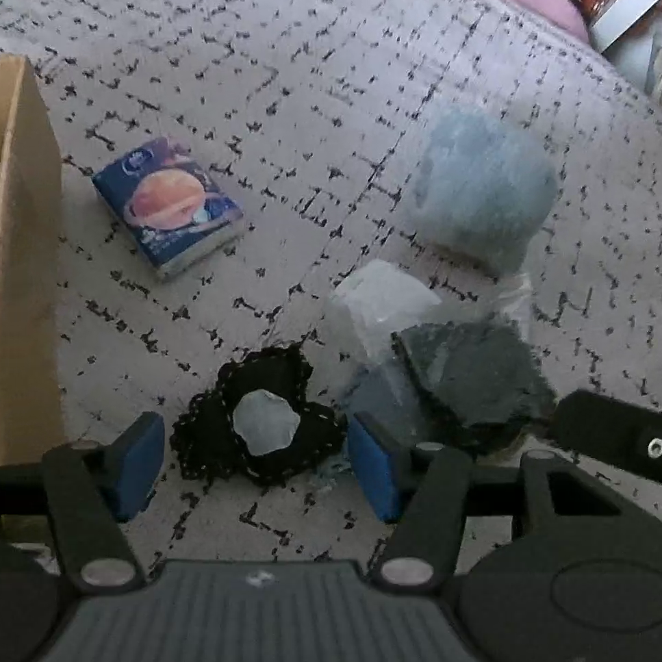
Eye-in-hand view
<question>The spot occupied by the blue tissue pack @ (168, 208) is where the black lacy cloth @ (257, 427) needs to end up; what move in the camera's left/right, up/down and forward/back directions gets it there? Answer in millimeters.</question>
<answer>43 left; 94 up; 46 forward</answer>
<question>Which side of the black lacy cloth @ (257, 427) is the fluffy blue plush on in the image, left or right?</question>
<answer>right</answer>
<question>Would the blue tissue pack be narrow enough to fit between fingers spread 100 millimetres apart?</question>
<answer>Yes.</answer>
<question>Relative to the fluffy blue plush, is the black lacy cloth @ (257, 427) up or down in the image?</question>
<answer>down</answer>
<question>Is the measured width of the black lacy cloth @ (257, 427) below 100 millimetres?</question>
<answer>Yes.</answer>
